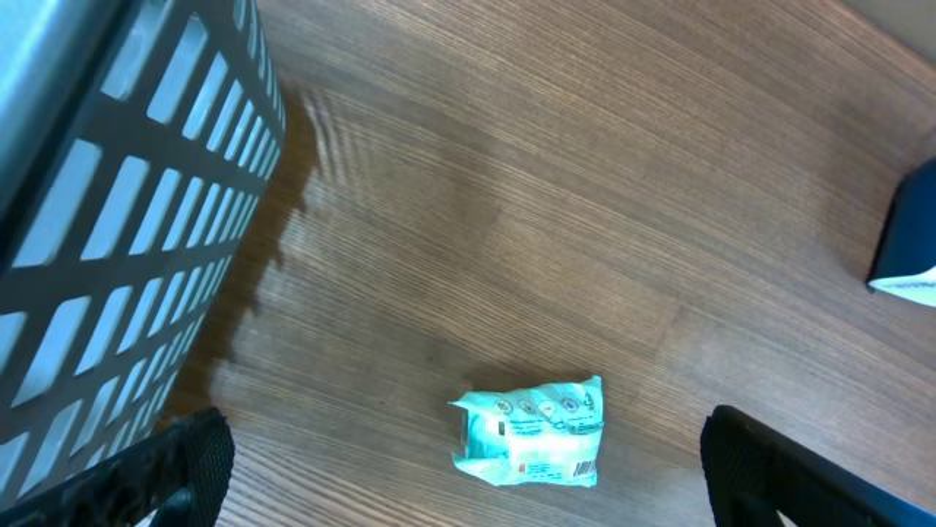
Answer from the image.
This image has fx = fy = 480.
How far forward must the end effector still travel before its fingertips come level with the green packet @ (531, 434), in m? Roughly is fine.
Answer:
About 0.16 meters.
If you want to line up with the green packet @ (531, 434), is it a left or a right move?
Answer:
Right.
